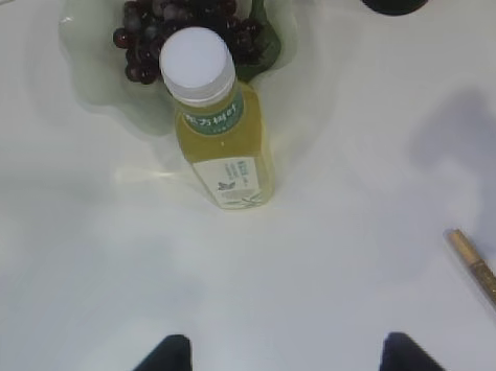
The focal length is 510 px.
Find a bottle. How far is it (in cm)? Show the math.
Pixel: (223, 141)
Edges: (176, 128), (259, 108)
Apparent size = √((259 - 176)² + (128 - 108)²) = 85 px
Physical size ≈ 5.8 cm
Distance from the camera = focal length × physical size / apparent size = 510 × 5.8 / 85 = 34.8 cm
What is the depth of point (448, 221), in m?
0.461
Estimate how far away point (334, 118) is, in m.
0.492
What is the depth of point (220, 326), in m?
0.454
